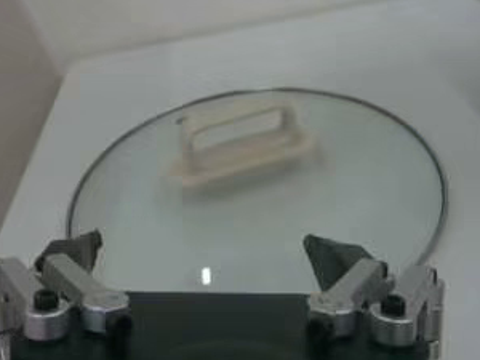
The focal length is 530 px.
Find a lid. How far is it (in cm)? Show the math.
Location: (255, 170)
Edges: (77, 190), (445, 190)
Size in pixels = 445 - 77 = 368 px
Real size ≈ 28.3 cm
Distance from the camera = focal length * real size / size in pixels = 530 * 28.3 / 368 = 40.8 cm
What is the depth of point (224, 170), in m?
0.38
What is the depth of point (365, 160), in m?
0.41
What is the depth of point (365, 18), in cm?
62.0
